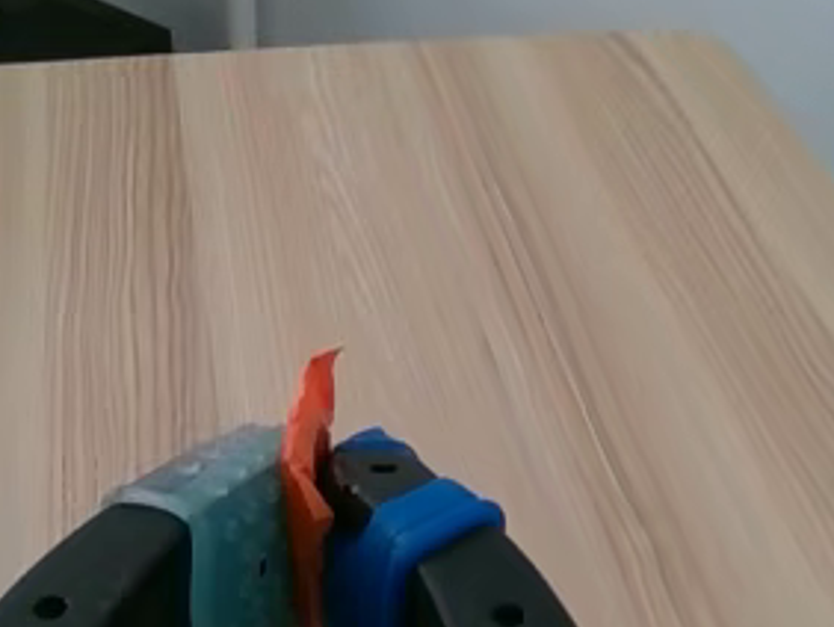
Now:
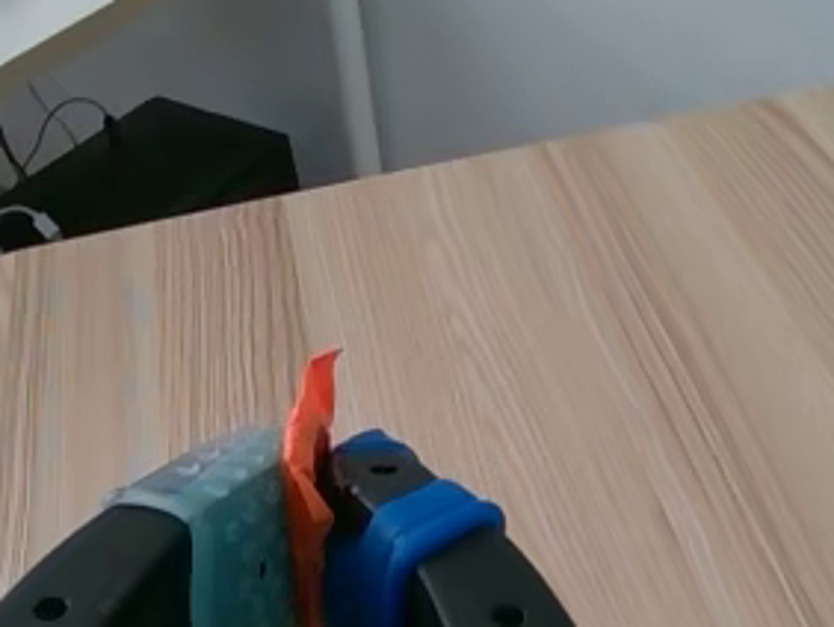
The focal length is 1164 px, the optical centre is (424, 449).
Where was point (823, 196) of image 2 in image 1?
[654, 116]
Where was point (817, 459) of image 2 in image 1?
[622, 320]
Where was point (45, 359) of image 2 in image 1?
out of view
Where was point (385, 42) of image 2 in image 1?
out of view
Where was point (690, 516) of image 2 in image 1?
[511, 352]
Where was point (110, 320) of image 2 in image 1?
[0, 143]
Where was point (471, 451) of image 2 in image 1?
[328, 284]
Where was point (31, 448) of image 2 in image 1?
out of view
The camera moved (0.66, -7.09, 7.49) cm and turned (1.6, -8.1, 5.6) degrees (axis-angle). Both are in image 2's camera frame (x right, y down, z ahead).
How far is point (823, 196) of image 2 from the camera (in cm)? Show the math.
In image 1: (654, 116)
Lens distortion: small
Corrected for the turn = (654, 116) rotated by (-1.6, 8.1, -5.6) degrees = (795, 110)
Disparity in y = 110 - 196 = -86 px
Pixels from centre = 110 - 449 = -339 px
Depth = (focal length × move down - pixels from centre × move ahead) / disparity = (1164 × (-7.09) - (-339) × 7.49) / (-86) = (-8252.76 - (-2539.11)) / (-86) = -5713.65 / (-86) = 66.4 cm
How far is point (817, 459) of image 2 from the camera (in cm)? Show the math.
In image 1: (622, 320)
Lens distortion: small
Corrected for the turn = (622, 320) rotated by (-1.6, 8.1, -5.6) degrees = (783, 321)
Disparity in y = 321 - 459 = -138 px
Pixels from centre = 321 - 449 = -128 px
Depth = (focal length × move down - pixels from centre × move ahead) / disparity = (1164 × (-7.09) - (-128) × 7.49) / (-138) = (-8252.76 - (-958.72)) / (-138) = -7294.04 / (-138) = 52.9 cm
